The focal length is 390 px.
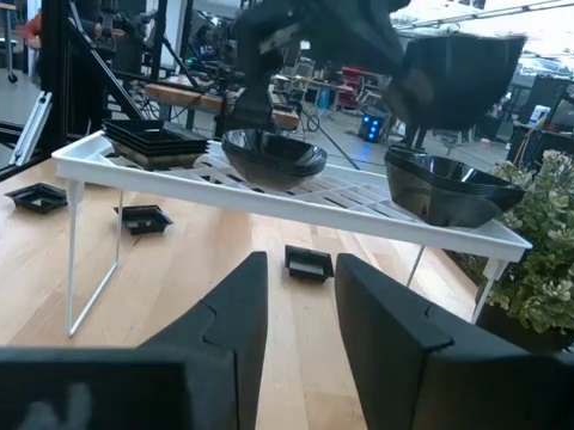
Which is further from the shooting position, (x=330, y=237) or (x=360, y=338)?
(x=330, y=237)

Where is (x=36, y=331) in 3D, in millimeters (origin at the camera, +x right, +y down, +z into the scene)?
(-200, 93, 296)

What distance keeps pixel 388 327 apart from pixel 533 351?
38.0cm

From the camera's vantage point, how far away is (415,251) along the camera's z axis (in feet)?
2.096

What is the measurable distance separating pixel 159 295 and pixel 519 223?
347mm

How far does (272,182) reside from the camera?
0.296m

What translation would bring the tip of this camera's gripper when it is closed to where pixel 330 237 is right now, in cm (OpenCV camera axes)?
(6.3, 1.6, 50.4)

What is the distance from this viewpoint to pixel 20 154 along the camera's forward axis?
583 millimetres

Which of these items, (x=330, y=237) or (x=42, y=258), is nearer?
(x=42, y=258)

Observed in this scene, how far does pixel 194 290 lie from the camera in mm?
400

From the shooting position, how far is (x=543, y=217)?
0.357 m

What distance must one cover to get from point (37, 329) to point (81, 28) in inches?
21.19

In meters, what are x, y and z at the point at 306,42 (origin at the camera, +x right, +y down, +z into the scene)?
(0.016, -0.147, 0.332)

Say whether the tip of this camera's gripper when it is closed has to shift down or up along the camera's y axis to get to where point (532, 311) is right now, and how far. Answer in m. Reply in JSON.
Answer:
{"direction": "down", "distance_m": 0.066}

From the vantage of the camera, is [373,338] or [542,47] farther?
[542,47]

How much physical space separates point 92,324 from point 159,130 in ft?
0.568

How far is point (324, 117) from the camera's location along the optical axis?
4078 millimetres

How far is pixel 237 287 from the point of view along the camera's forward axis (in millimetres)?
81

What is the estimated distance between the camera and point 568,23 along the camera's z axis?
12.750 ft

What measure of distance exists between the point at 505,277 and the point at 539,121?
393.1 centimetres

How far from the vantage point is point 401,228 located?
0.905 feet

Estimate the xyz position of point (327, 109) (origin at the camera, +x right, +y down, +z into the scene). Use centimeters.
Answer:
(40.7, -109.1, 404.8)

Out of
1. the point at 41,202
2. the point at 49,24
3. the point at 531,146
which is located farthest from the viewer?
the point at 531,146

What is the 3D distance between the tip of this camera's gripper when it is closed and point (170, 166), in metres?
0.206

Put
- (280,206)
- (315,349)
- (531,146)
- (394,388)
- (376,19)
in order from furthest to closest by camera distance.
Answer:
1. (531,146)
2. (315,349)
3. (376,19)
4. (280,206)
5. (394,388)

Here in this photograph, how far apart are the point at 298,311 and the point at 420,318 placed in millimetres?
353

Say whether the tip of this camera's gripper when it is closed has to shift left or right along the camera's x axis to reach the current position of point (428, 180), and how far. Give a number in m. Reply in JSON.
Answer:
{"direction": "right", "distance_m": 0.101}
